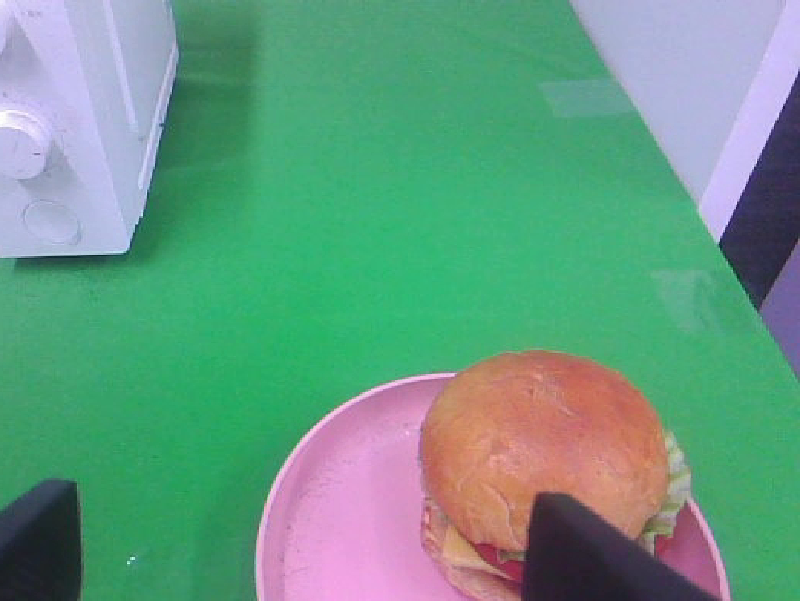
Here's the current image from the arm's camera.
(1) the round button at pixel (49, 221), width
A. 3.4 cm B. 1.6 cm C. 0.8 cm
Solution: A
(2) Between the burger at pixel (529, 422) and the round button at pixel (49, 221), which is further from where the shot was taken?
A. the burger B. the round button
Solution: B
